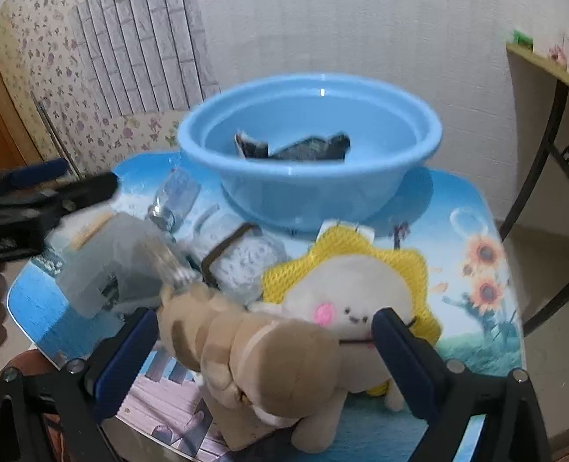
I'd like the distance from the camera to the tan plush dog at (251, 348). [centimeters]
Approx. 9.7 centimeters
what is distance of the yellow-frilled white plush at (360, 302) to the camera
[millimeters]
Approx. 128 millimeters
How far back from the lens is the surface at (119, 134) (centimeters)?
Approx. 101.4 centimeters
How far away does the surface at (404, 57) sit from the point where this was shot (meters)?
Approx. 0.561 meters
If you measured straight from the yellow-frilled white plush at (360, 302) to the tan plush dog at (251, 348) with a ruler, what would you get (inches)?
Approx. 2.4 inches
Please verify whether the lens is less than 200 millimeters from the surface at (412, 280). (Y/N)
Y
